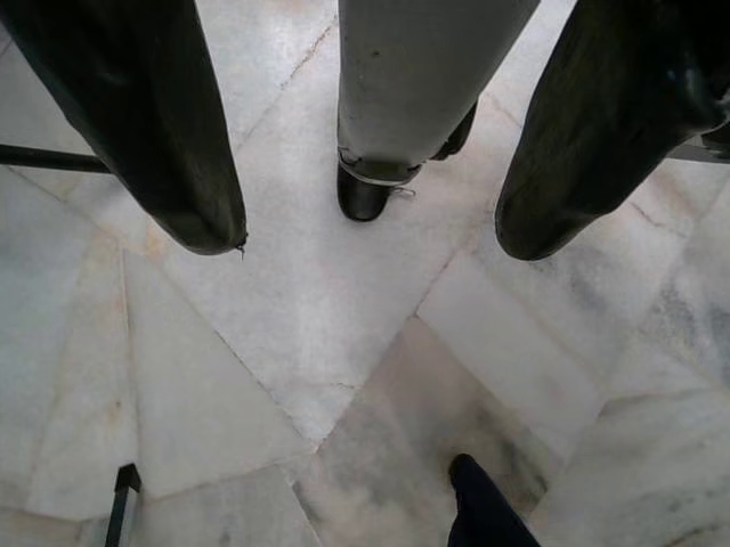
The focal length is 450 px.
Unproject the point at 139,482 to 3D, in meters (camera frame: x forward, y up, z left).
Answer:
(0.591, -0.271, 0.292)

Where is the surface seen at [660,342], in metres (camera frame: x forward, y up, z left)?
(0.635, -0.093, -0.428)

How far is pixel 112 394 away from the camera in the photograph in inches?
23.51

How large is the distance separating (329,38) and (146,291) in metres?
0.42

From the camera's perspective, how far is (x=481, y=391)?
2.032 feet

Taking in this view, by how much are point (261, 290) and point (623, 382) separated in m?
0.52

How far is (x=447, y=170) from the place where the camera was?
62.0 centimetres

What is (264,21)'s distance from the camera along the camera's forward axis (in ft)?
2.02

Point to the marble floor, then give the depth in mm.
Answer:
(330, 320), 611 mm

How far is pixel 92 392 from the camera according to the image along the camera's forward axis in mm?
596

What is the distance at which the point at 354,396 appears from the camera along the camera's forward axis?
2.004 feet

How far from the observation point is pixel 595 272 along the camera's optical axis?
0.63 metres

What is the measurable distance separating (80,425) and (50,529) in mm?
139

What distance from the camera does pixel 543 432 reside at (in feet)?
2.04

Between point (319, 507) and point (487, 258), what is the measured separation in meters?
0.41
